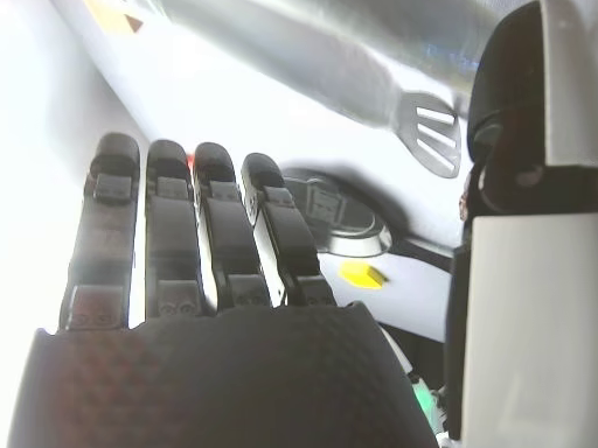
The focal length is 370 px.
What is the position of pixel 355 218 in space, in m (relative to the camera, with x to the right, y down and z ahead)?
(0.057, -0.005, 0.374)

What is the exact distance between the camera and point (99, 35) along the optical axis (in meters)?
0.30

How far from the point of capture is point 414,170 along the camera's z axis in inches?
11.04

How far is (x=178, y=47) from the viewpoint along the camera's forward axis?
27.2 cm

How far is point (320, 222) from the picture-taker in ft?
1.34

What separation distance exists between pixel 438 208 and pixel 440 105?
11.6cm

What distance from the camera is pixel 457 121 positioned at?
0.714 ft

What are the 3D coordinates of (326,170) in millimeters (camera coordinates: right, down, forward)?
(23, -45, 323)

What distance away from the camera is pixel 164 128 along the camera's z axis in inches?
15.60

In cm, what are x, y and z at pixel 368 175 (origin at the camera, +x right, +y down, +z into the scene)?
(5.6, -3.9, 30.6)

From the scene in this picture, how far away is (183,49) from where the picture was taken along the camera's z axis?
272 mm

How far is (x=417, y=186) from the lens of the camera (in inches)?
11.62

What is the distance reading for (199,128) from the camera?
0.36 m
